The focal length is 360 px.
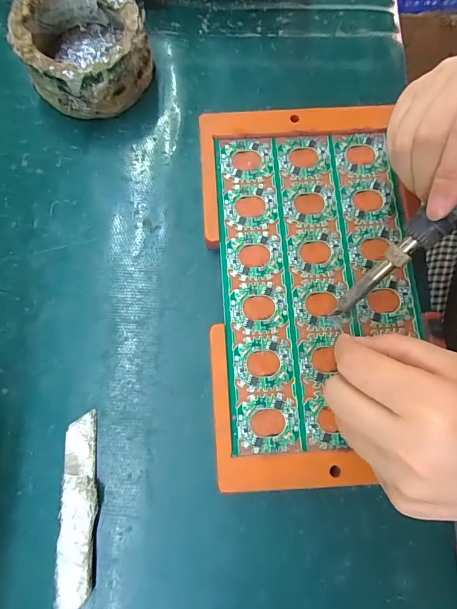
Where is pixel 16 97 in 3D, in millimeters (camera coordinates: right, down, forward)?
(-154, -151, 258)

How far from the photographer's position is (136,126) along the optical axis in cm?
26.0

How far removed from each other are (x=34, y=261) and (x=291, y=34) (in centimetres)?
25.7

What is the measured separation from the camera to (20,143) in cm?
25.2

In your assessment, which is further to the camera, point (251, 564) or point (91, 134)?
point (91, 134)

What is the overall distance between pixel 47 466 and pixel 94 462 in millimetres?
28

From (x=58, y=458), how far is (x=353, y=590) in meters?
0.18

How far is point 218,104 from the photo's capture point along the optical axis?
10.51 inches

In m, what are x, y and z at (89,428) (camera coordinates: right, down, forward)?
(-0.084, 0.075, 0.216)

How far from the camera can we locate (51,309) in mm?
230

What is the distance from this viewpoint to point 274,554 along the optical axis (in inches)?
8.08

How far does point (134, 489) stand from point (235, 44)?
32.0cm

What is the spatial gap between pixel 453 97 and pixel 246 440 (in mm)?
203

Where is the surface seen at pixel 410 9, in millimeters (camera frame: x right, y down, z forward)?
(452, -731, 896)

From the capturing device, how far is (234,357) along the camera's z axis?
0.22 meters

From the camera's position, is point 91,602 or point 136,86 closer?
point 91,602

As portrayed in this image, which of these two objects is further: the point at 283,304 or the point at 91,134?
the point at 91,134

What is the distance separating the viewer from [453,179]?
0.17m

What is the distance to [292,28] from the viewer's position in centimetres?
28.0

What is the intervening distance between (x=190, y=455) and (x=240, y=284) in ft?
0.35

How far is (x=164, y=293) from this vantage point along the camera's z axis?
23.6 centimetres
